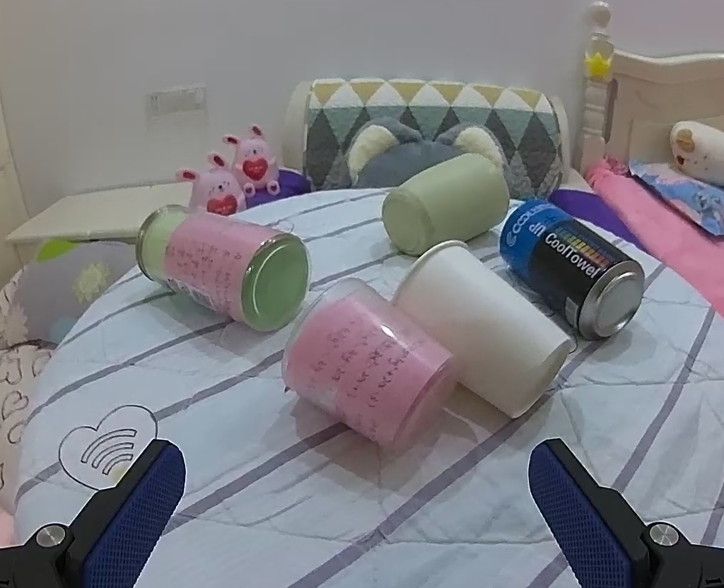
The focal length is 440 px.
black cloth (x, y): Black cloth not visible
the point at (47, 345) distance to camera: 948mm
blue-black can (x, y): (572, 268)
depth to the white paper cup: 213mm
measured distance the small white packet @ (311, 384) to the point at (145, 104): Can't see any small white packet
